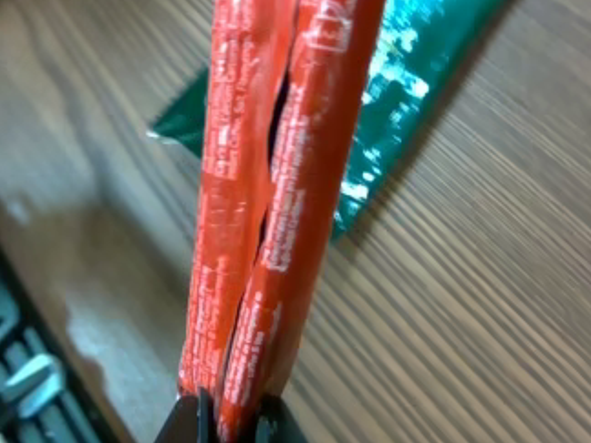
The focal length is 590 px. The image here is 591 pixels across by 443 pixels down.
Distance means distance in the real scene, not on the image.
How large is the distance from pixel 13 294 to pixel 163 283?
105mm

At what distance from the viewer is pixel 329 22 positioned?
72mm

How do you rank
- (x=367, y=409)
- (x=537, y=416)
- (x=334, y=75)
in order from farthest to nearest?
1. (x=367, y=409)
2. (x=537, y=416)
3. (x=334, y=75)

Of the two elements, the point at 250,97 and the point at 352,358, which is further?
the point at 352,358

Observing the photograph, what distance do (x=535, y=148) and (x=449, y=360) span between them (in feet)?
0.381

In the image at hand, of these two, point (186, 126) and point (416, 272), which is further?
point (186, 126)

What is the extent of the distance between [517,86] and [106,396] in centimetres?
30.1

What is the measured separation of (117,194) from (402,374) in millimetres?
216

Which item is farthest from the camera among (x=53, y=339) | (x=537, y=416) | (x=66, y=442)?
(x=53, y=339)

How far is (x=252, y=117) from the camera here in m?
0.079

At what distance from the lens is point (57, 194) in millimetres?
409

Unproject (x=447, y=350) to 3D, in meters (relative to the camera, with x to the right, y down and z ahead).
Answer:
(0.076, 0.065, 0.309)

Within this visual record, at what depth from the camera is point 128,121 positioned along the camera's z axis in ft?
1.316

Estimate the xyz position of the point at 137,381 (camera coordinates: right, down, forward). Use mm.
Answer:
(-98, 100, 361)

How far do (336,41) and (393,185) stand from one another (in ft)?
0.871

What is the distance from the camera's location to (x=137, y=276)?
37.5cm

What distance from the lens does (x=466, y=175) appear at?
0.322 meters

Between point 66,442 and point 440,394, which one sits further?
point 66,442

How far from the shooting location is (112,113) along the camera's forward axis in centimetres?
40.8

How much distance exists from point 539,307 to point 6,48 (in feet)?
1.399

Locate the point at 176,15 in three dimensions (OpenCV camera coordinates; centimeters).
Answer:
(-8.4, -14.4, 40.4)

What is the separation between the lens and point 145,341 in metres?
0.364

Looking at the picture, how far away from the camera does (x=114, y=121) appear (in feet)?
1.330
